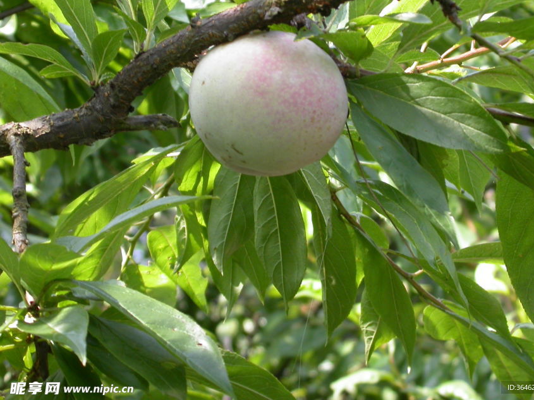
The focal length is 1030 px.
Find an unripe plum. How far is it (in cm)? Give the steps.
Position in the image: (268, 103)
Edges: (189, 101), (347, 106)
Span in the image = sqrt((347 - 189)^2 + (106 - 101)^2) = 158 px
Physical span ≈ 5.0 cm
Distance from the camera = focal length * physical span / span in the image = 1030 * 5.0 / 158 = 32.6 cm
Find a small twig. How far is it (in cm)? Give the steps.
Position in the image: (19, 191)
Edges: (16, 126), (21, 253)
Span in the image = sqrt((21 - 16)^2 + (253 - 126)^2) = 127 px
Physical span ≈ 4.7 cm
Distance from the camera = focal length * physical span / span in the image = 1030 * 4.7 / 127 = 38.1 cm
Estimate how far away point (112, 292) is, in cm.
33.6
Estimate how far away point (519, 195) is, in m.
0.374
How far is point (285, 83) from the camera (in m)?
0.319
